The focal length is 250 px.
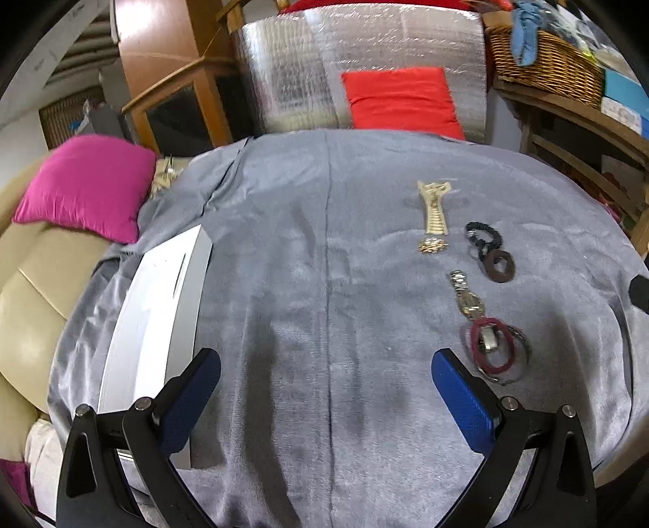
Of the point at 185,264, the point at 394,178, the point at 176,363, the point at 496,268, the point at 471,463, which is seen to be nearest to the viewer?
the point at 471,463

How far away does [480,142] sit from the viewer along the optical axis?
821 millimetres

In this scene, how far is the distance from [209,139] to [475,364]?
102.3 centimetres

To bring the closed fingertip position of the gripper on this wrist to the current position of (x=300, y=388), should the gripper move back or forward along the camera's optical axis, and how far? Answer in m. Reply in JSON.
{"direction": "forward", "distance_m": 0.076}

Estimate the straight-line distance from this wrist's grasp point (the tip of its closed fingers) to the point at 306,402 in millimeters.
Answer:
99

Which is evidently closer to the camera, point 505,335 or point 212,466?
point 212,466

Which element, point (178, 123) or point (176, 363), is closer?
point (176, 363)

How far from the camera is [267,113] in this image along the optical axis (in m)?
0.888

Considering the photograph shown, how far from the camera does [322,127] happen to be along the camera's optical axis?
0.926m

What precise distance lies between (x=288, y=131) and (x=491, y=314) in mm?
1055

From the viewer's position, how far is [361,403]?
187mm

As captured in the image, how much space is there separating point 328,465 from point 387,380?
0.088m

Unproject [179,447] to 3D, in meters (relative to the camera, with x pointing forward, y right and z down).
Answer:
(0.060, -0.050, 0.058)

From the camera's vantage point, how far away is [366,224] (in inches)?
14.42

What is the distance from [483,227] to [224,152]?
2.154 ft

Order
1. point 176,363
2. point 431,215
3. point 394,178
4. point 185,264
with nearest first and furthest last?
point 176,363 → point 185,264 → point 431,215 → point 394,178

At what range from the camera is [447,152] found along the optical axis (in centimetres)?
54.3

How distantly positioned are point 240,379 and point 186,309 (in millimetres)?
113

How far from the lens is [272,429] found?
0.183 metres

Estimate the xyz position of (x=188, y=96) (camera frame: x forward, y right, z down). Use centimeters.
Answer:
(63.4, -49.9, -67.3)

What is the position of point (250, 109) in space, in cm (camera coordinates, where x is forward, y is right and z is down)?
(86.1, -31.7, -72.7)

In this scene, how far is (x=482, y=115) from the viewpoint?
73.1 cm

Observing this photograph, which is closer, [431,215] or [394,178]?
[431,215]

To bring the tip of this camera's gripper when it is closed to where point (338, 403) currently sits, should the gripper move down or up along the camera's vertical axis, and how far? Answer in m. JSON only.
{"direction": "down", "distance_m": 0.070}

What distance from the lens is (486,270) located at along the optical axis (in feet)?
0.806

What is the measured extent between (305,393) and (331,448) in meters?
0.055

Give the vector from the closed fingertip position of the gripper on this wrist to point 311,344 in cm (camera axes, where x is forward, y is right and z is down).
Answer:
(10.3, -1.2, 2.8)
